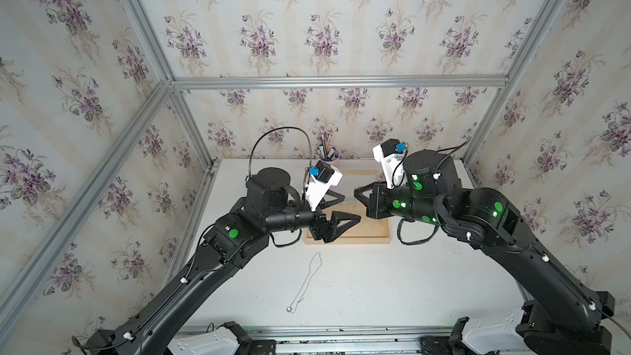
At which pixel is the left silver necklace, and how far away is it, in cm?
(315, 262), 92.3 cm
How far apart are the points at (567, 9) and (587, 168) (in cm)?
45.3
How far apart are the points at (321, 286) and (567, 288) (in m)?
0.639
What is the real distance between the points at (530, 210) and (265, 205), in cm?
90.9
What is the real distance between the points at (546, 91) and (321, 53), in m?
0.722
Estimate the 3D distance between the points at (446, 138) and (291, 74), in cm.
72.0
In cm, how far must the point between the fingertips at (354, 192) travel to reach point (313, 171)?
13.2
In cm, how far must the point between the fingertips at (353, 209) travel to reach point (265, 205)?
20.7
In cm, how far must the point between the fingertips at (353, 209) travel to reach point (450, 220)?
22.9
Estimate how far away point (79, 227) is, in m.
0.587
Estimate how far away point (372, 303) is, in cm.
83.8
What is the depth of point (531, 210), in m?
0.913
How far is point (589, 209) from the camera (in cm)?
71.3
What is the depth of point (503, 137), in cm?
103.7
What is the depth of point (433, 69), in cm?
97.2
